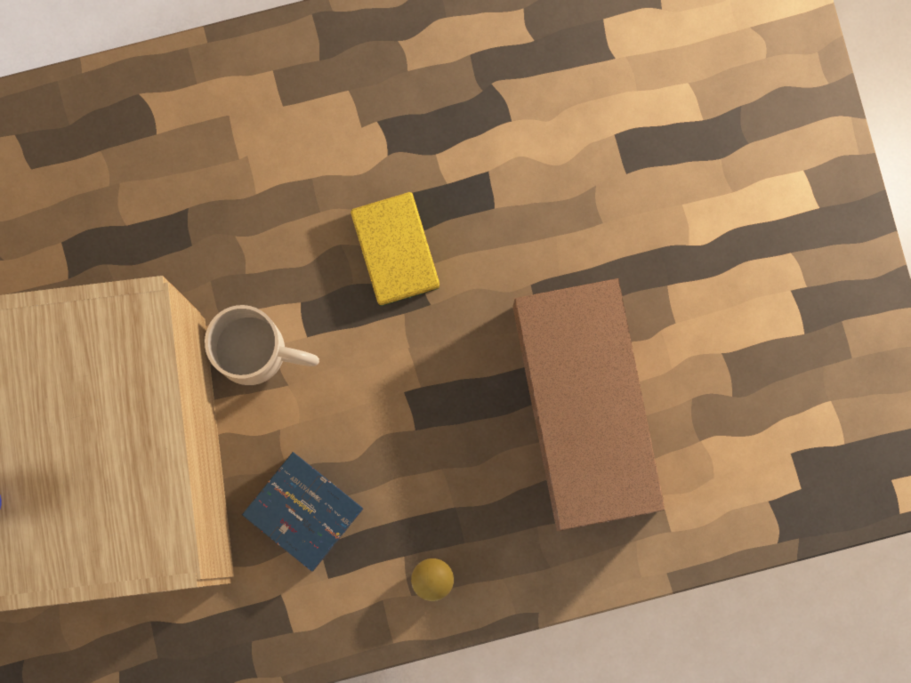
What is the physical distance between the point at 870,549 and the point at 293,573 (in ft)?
3.411

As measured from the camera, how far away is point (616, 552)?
7.394ft

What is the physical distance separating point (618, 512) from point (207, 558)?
391 millimetres

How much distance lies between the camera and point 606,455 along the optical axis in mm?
2185

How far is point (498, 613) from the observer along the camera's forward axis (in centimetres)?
224.8

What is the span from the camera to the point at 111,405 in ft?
6.445

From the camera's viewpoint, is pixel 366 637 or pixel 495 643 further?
pixel 495 643

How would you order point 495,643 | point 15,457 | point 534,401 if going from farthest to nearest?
1. point 495,643
2. point 534,401
3. point 15,457

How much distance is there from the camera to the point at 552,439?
218.6 centimetres

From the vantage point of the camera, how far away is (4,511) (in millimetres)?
1956

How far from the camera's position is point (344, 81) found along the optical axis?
2.294 m

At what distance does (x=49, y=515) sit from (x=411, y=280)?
46.0 centimetres

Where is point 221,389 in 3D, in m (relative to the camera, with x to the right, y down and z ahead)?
(-0.221, 0.046, 2.267)

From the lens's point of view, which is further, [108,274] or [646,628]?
[646,628]

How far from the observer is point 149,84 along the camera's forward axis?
2.294 metres

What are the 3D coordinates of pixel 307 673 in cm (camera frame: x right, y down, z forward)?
(-13.9, 31.1, 224.3)

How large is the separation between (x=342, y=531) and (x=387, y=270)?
0.814 feet
